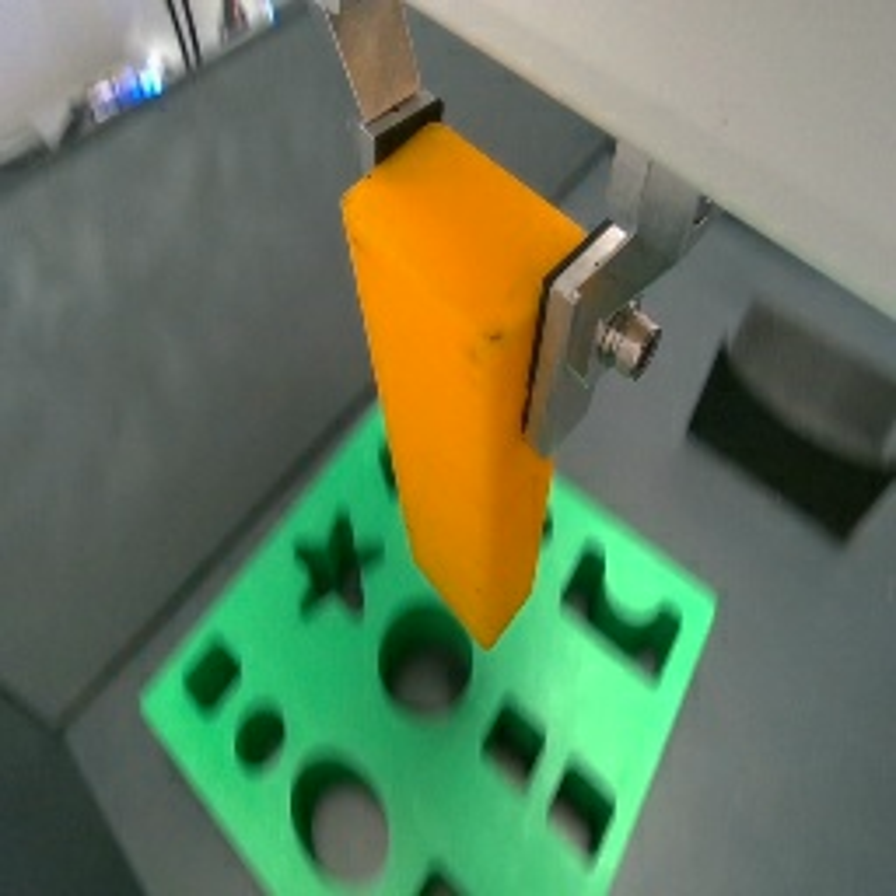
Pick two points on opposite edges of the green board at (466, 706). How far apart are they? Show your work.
True size ≈ 24.5 cm
Edge pixels: (211, 609), (649, 777)
Size in pixels = √((649 − 211)² + (777 − 609)²) = 469 px
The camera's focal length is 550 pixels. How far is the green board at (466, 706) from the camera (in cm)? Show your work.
Depth = focal length × true size ÷ size in pixels = 550 × 24.5 ÷ 469 = 28.7 cm
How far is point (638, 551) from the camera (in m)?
0.33
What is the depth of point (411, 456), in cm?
17.7
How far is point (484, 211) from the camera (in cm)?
12.3
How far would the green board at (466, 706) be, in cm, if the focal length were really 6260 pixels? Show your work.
Depth = focal length × true size ÷ size in pixels = 6260 × 24.5 ÷ 469 = 327.0 cm
